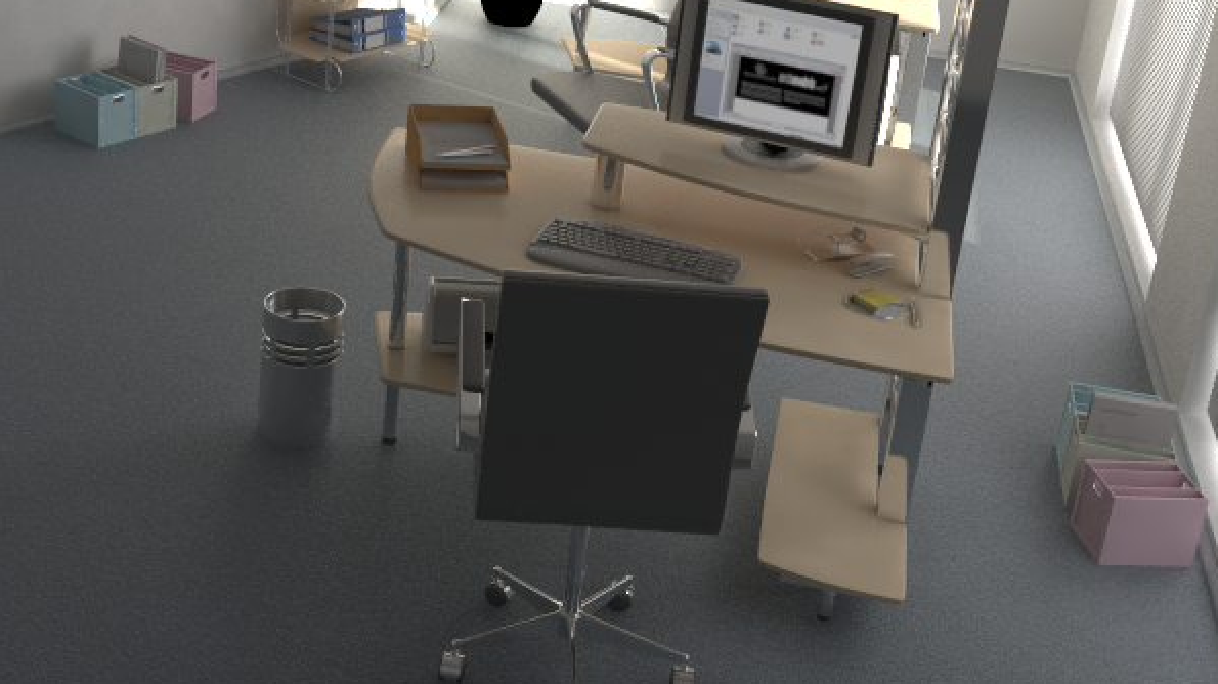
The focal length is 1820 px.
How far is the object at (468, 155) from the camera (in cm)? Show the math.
Opposite edges: (416, 155), (507, 156)
Real size ≈ 23.1 cm
Size in the image = √((507 - 416)² + (156 - 155)²) = 91 px
Depth = focal length × real size / size in the image = 1820 × 23.1 / 91 = 462.0 cm
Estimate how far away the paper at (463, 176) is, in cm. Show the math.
Opposite edges: (418, 177), (508, 180)
Real size ≈ 23.1 cm
Size in the image = √((508 - 418)² + (180 - 177)²) = 90 px
Depth = focal length × real size / size in the image = 1820 × 23.1 / 90 = 467.1 cm
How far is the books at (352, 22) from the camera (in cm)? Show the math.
Opposite edges: (309, 28), (405, 15)
Real size ≈ 40.4 cm
Size in the image = √((405 - 309)² + (28 - 15)²) = 97 px
Depth = focal length × real size / size in the image = 1820 × 40.4 / 97 = 758.0 cm
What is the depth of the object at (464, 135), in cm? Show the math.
Opposite edges: (407, 143), (509, 147)
Real size ≈ 25.8 cm
Size in the image = √((509 - 407)² + (147 - 143)²) = 102 px
Depth = focal length × real size / size in the image = 1820 × 25.8 / 102 = 460.4 cm
